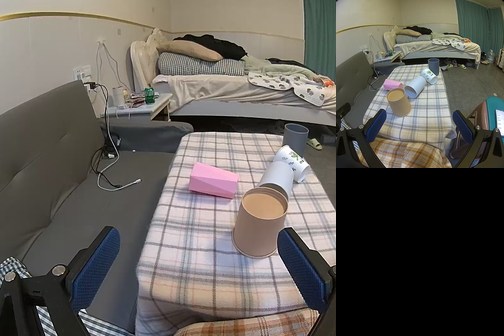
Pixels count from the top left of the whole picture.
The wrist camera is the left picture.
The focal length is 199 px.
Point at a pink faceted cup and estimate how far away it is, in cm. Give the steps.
Pixel: (213, 179)
Edges: (190, 176), (237, 185)
Apparent span = √((237 − 190)² + (185 − 176)²) = 48 px
True span ≈ 9.7 cm
Depth = focal length × true span ÷ apparent span = 199 × 9.7 ÷ 48 = 40.2 cm
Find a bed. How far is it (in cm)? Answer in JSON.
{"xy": [253, 94], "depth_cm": 152.9}
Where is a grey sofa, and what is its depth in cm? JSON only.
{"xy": [28, 178], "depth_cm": 53.3}
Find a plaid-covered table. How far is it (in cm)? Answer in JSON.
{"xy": [205, 252], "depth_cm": 31.0}
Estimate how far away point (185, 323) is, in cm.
26.3
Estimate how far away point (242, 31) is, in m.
2.382
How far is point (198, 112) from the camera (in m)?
1.674
